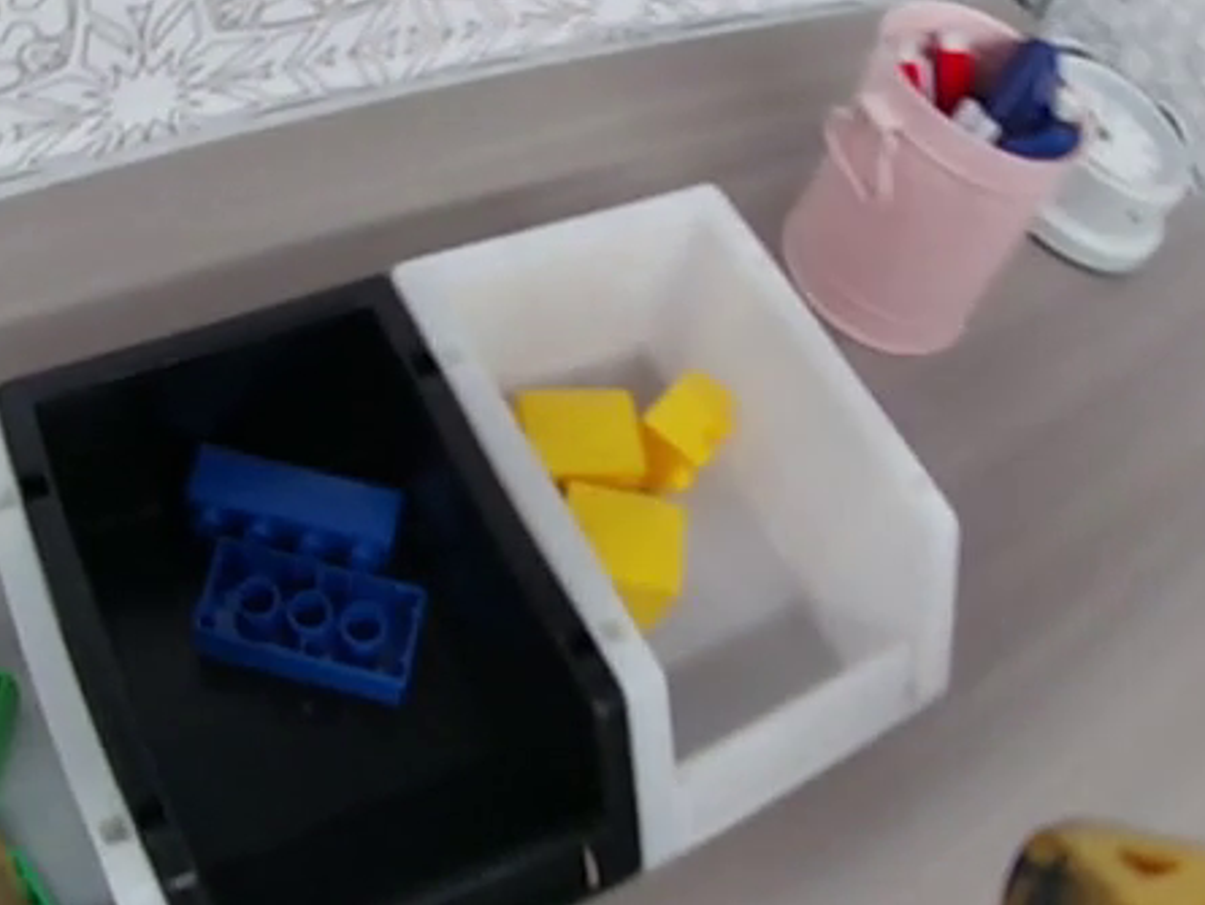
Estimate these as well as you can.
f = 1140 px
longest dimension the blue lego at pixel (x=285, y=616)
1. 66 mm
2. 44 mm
1
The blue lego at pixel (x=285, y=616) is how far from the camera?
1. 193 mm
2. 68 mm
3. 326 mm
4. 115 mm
3
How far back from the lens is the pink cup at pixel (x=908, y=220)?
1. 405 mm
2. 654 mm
1
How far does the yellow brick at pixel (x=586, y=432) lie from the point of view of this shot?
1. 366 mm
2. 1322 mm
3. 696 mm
1
